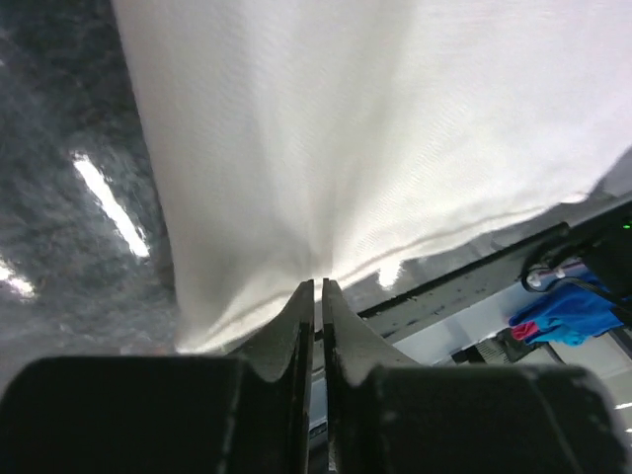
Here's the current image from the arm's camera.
### Along the direction of approach, how far does the cloth at (x=339, y=140) lie ahead of the tips?
0.6 in in the pointing direction.

### To get my fingers lined up with the cloth at (x=339, y=140), which way and how far do I move sideways?
Something like 0.3 in right.

